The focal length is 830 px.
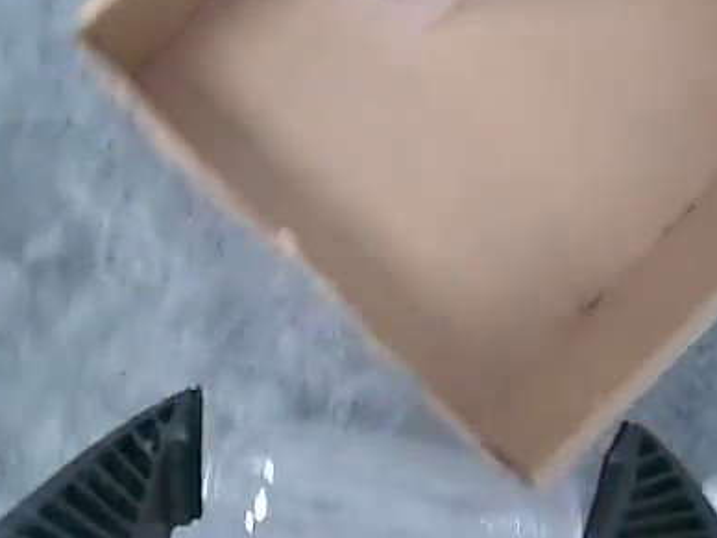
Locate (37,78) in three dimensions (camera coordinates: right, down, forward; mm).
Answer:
(-94, -56, 240)

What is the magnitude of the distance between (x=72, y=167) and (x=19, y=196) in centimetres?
1.8

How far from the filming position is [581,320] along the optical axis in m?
0.261

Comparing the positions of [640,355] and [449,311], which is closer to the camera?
[640,355]

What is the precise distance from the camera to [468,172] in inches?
10.27

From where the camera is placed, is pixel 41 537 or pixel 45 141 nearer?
pixel 41 537

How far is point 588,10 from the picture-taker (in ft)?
0.875

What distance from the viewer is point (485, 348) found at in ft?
0.849

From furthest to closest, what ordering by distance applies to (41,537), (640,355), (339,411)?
1. (339,411)
2. (640,355)
3. (41,537)

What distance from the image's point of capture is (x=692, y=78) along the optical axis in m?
0.269

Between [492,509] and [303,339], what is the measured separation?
78 millimetres

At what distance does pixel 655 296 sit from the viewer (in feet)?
0.777

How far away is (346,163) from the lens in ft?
0.843

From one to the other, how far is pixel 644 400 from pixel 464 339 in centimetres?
6.1

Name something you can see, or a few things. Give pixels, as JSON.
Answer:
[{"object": "cardboard box", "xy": [302, 261]}]

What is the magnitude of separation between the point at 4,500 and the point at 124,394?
0.046 m

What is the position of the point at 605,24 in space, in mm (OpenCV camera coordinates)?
(76, -75, 267)

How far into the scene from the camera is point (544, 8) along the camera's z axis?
0.869 ft
